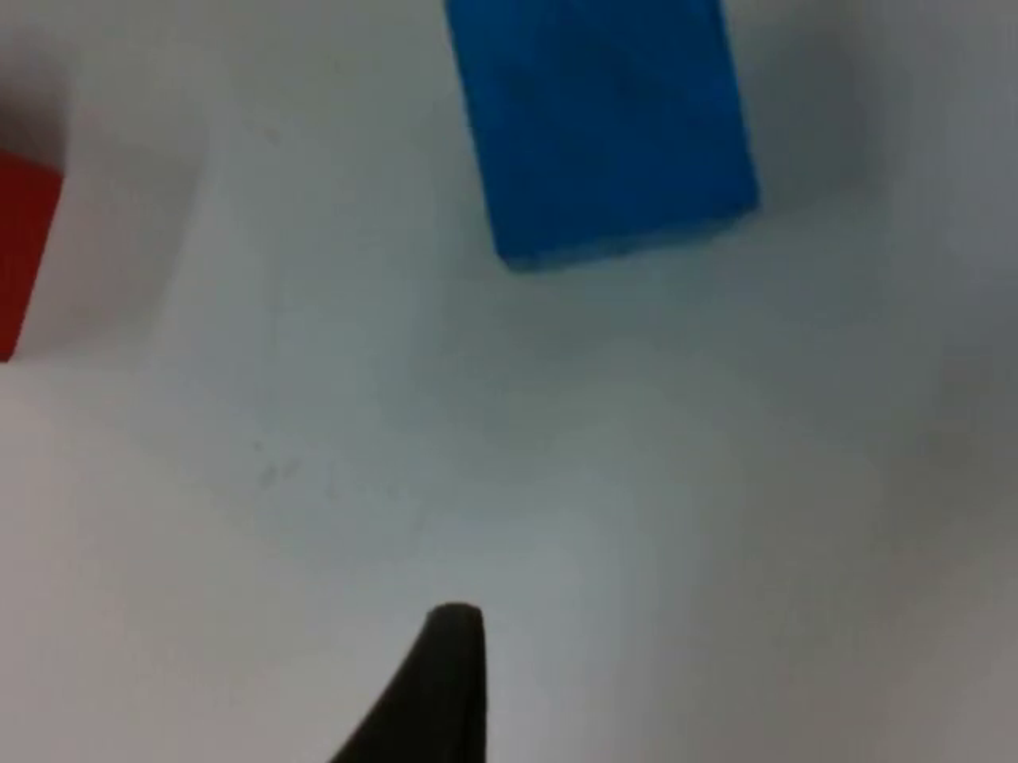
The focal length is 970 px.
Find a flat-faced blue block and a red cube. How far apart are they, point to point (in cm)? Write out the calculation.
Flat-faced blue block: at (606, 115), depth ~ 18.1 cm
Red cube: at (29, 186), depth ~ 22.3 cm
Gap in the image plane ~ 12.7 cm
Depth gap = 22.3 - 18.1 = 4.2 cm
Distance = sqrt(gap in the image plane**2 + depth gap**2) = sqrt(12.7**2 + 4.2**2) = 13.4 cm
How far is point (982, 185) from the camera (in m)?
0.224
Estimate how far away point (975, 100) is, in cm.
22.3
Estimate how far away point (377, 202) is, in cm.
23.2
